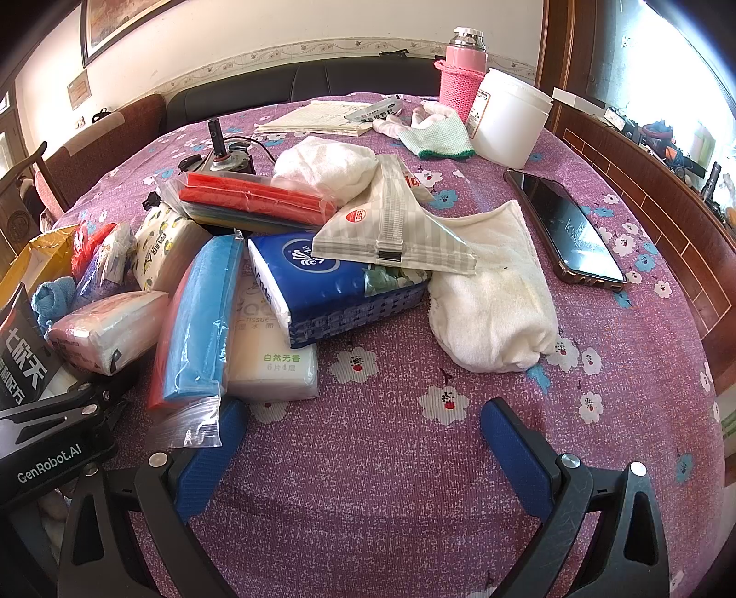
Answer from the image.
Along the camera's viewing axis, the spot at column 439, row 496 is 90 millimeters out.
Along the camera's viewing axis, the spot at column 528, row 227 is 194 millimeters out.
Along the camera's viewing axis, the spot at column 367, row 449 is 103 millimeters out.
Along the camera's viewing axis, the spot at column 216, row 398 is 80 millimeters out.
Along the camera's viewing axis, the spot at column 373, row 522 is 85 millimeters out.
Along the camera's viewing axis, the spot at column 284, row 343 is 110 millimeters out.
